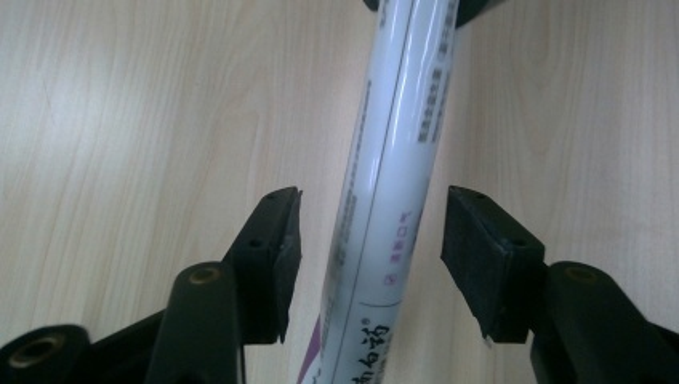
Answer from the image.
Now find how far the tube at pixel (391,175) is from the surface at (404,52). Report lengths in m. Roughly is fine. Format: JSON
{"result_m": 0.03}
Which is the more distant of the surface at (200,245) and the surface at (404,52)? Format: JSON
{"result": "surface at (200,245)"}
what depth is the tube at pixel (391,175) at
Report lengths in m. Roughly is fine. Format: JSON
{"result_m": 0.08}
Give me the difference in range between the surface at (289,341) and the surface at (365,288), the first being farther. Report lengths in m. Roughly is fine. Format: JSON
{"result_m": 0.10}
